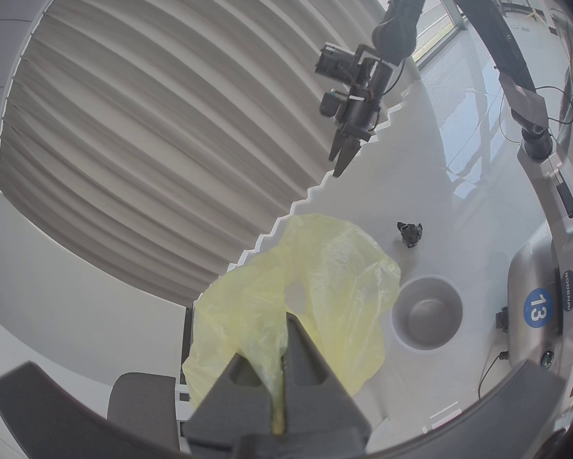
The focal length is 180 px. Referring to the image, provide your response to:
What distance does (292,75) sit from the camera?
871mm

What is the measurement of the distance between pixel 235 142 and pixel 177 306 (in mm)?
1977

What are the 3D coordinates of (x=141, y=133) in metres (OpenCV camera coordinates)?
(-0.951, -0.632, 0.871)

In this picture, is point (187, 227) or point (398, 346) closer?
point (398, 346)

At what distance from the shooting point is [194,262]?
5.067ft

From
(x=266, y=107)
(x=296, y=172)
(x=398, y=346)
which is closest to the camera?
(x=398, y=346)

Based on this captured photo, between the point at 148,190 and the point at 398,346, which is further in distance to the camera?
the point at 148,190

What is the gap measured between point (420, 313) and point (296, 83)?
53.35 inches

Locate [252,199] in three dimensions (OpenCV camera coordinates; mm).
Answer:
(-274, -241, 1439)

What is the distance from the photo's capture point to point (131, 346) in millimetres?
1136

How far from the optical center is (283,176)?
1337 millimetres

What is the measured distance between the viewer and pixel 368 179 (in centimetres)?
113.1

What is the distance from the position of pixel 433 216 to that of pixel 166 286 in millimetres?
2273

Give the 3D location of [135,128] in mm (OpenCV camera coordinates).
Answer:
(-983, -657, 837)

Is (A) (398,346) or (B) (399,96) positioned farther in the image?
(B) (399,96)

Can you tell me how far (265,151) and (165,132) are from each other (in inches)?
27.61

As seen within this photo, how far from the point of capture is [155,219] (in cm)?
119.7

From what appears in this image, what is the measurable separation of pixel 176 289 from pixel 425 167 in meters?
2.381

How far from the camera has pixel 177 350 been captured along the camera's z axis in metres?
1.496

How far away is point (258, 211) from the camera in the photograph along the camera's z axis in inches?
59.44

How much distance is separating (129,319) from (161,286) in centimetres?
48.6

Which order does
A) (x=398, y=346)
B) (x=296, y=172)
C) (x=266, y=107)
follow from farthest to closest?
(x=296, y=172)
(x=266, y=107)
(x=398, y=346)

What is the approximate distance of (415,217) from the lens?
80.2cm
